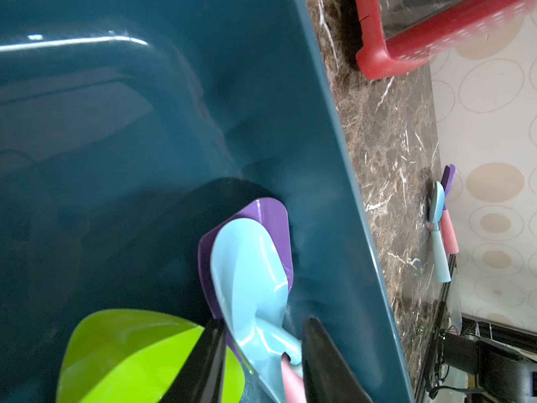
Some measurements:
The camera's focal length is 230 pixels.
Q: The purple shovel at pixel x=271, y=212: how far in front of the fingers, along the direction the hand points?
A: 2.1 inches from the fingertips.
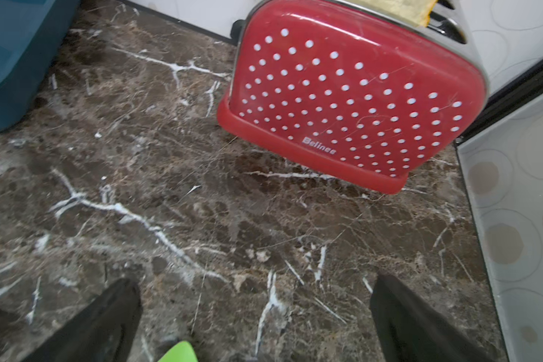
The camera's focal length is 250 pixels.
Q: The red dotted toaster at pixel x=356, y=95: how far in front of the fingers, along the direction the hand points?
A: 7.1 inches from the fingertips.
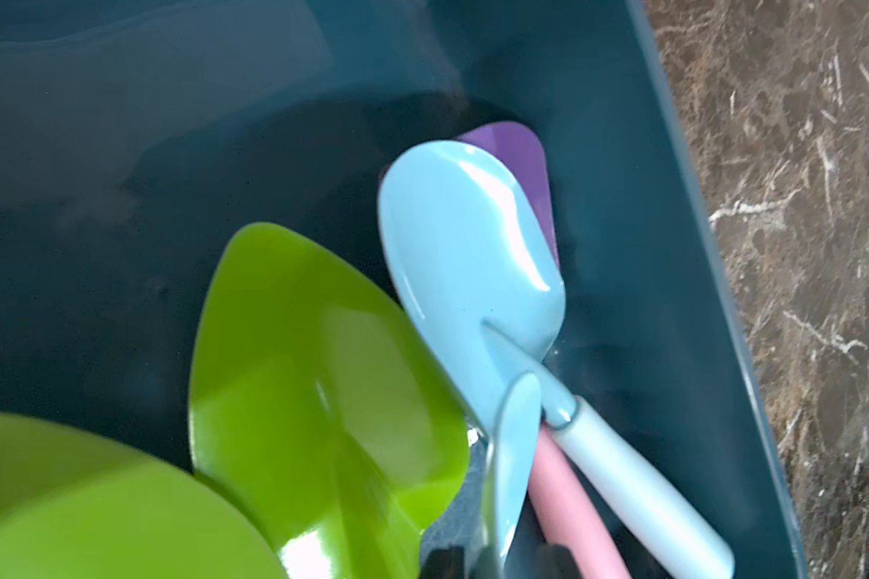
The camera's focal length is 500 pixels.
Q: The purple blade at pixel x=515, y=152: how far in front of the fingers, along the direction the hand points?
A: 4.1 inches from the fingertips.
